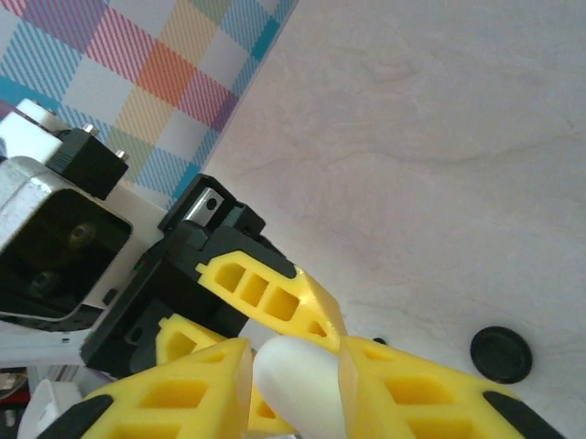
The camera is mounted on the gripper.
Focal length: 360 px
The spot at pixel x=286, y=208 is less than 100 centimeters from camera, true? yes
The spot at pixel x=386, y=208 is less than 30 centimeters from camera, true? no
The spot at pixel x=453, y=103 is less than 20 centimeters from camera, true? no
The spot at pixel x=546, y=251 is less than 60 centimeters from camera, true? yes
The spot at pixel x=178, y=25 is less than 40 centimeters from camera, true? no
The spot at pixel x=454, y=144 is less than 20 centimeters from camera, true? no
